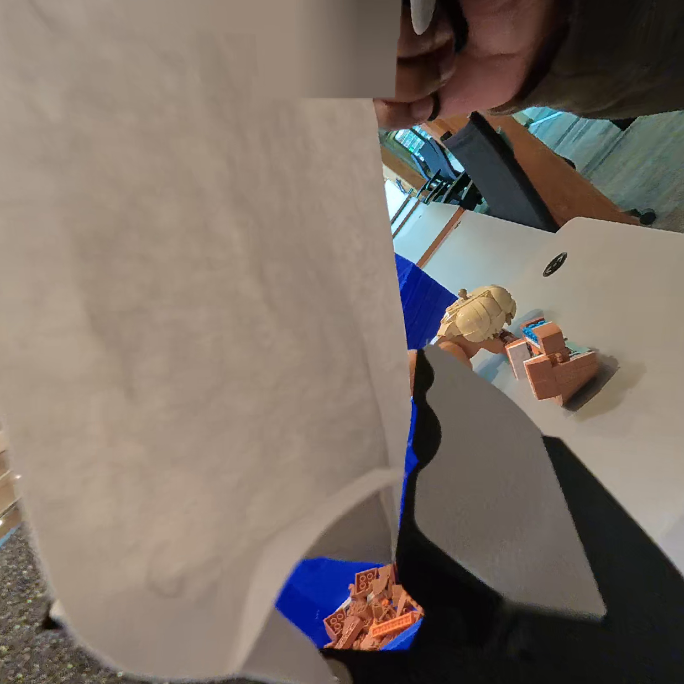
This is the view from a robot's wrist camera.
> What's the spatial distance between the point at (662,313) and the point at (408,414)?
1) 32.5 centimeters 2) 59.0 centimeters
1
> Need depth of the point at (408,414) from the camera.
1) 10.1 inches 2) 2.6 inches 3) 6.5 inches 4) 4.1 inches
4
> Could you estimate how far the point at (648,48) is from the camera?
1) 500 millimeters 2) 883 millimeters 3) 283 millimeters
3
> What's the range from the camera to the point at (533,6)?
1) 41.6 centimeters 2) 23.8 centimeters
2
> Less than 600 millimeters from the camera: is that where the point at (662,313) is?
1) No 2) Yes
2
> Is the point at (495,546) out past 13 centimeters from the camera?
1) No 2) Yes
1
